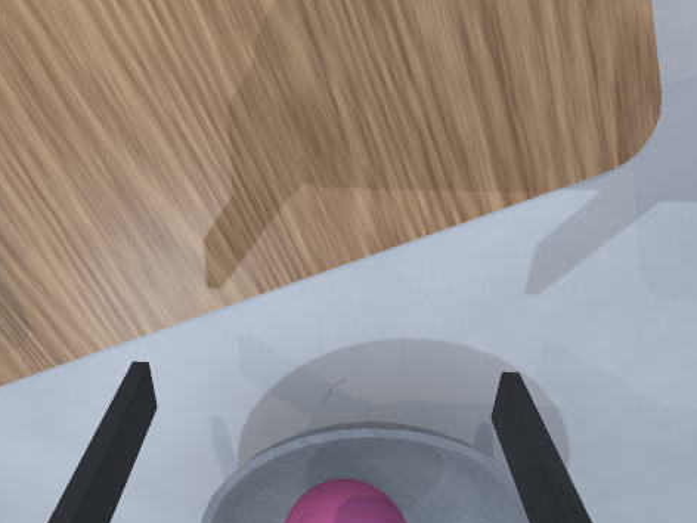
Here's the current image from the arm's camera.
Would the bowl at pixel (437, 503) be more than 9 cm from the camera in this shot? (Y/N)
Y
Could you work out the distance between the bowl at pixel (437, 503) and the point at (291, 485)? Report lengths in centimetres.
roughly 5 cm
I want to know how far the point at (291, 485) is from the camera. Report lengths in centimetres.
roughly 17 cm
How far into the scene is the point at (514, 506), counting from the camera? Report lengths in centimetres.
roughly 16 cm
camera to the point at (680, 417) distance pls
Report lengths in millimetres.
roughly 163 mm
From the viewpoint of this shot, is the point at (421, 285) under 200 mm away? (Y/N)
Y
